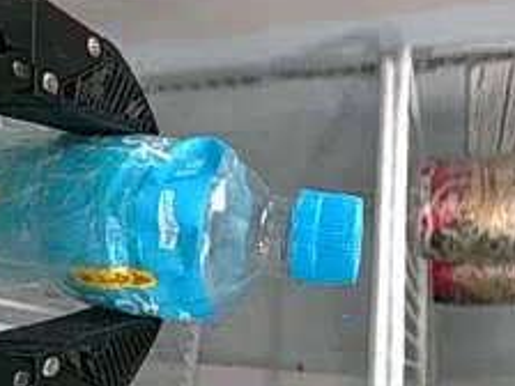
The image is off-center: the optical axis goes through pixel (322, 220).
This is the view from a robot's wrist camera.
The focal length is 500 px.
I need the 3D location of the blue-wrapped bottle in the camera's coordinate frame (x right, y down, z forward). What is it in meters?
(-0.057, 0.000, 0.152)

